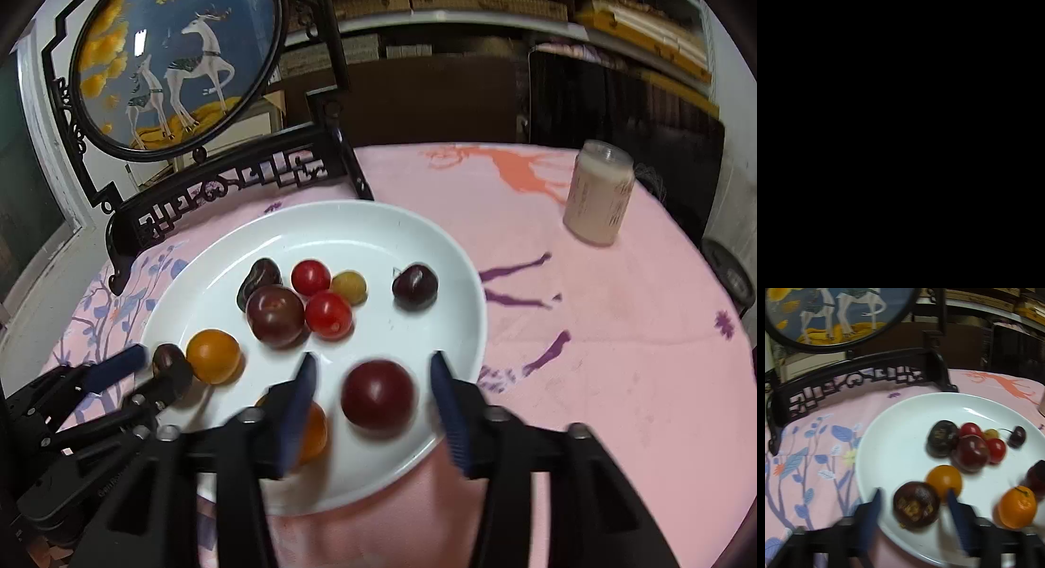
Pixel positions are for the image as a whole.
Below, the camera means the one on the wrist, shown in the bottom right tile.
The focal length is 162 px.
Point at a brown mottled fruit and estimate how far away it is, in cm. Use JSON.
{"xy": [916, 509], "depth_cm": 11.6}
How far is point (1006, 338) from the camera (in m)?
0.69
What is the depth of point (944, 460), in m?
0.19
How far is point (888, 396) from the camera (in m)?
0.32
